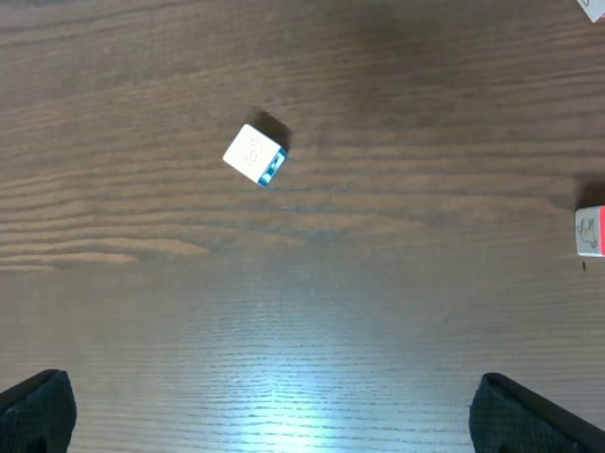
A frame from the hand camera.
Input: Test: the block at pixel (254,155) width greater than 2 centimeters?
Output: Yep.
Input: How far into the scene is the block at pixel (254,155), counting from the camera?
Output: Approximately 29.6 centimeters.
